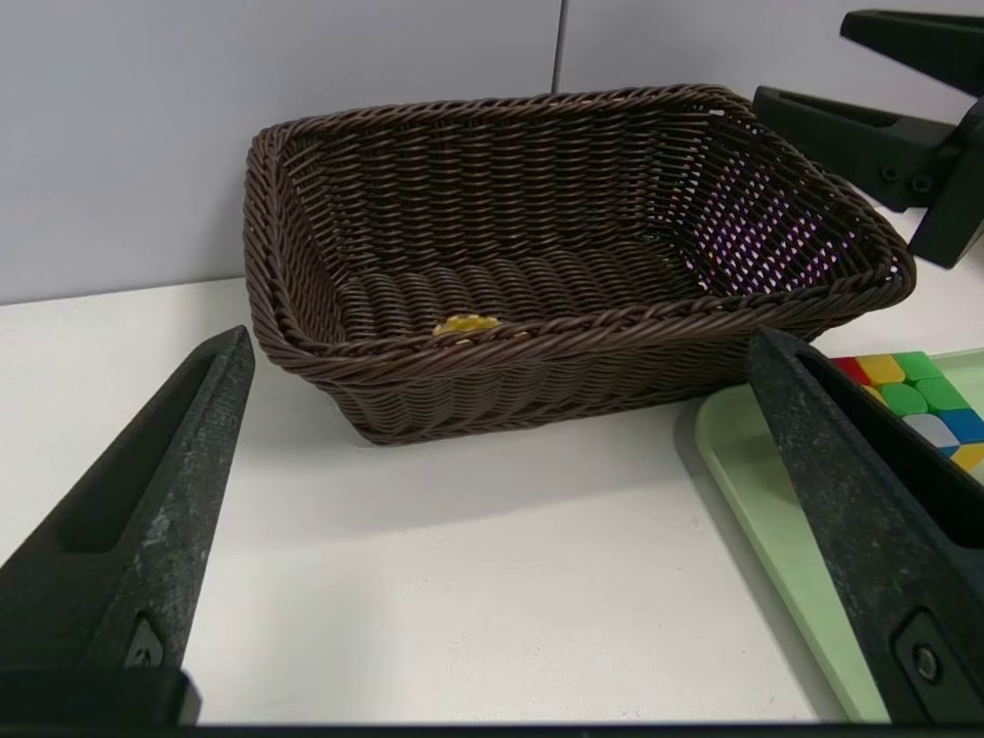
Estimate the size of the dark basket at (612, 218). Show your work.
Actual span ≈ 29.6 cm
Edges: (249, 293), (874, 212)
Apparent span = √((874 − 249)² + (293 − 212)²) = 630 px
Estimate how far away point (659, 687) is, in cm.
26.3
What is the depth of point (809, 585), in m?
0.29
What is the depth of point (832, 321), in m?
0.29
